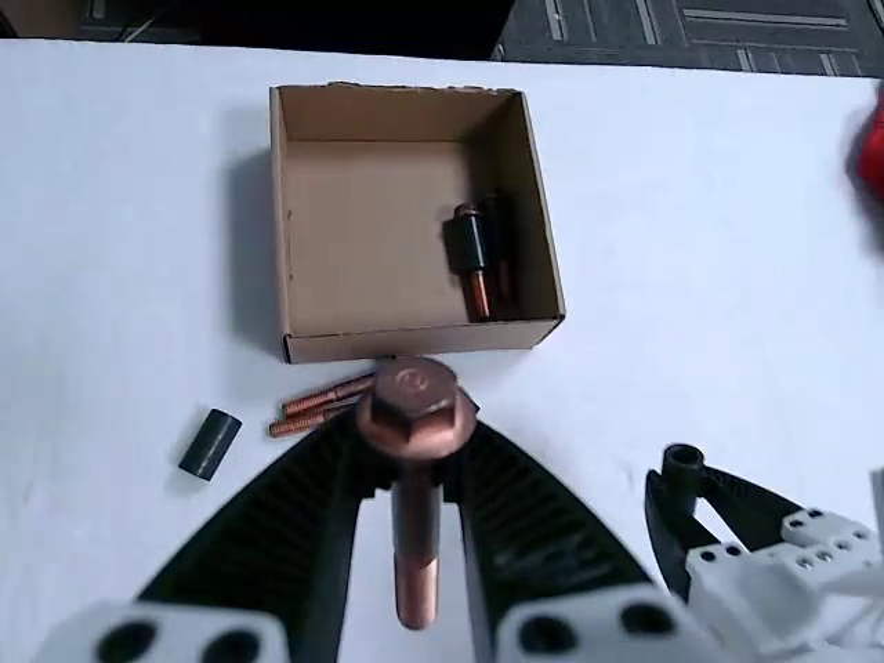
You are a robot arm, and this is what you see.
closer one (the loose sleeve, the desk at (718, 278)):
The loose sleeve
width (the loose sleeve):
19 mm
the loose bolts range from camera:
353 mm
the box distance from lens:
412 mm
